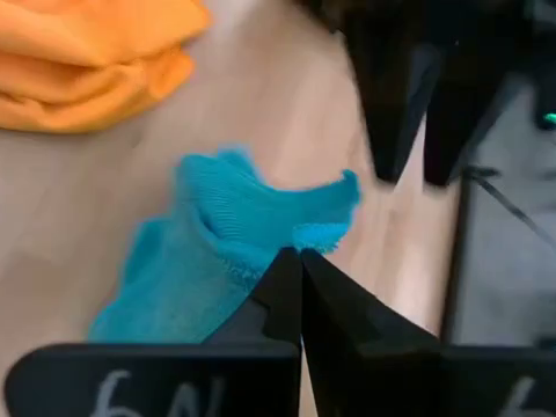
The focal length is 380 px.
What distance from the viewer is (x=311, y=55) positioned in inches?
18.74

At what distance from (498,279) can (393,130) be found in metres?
2.685

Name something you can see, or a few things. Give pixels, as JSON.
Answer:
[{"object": "cloth", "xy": [214, 261]}]

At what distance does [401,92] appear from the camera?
0.146 metres

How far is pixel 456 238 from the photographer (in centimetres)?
60.8

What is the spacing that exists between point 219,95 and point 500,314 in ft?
8.485

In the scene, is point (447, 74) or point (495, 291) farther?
point (495, 291)

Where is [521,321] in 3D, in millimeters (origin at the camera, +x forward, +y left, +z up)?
(2543, -1581, -734)

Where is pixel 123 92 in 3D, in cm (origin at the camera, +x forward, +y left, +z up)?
(30.5, 12.8, 9.6)

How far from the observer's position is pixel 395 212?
1.757 feet

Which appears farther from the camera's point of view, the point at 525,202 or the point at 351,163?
the point at 525,202

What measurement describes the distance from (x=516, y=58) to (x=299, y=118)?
0.306m

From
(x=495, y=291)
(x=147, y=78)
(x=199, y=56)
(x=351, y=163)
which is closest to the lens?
(x=147, y=78)

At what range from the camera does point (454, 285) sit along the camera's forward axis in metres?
0.578

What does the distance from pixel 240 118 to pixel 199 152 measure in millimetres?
64

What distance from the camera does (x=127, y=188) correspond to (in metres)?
0.322

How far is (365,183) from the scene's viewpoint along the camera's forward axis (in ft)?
1.662

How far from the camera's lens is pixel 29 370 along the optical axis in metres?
0.034
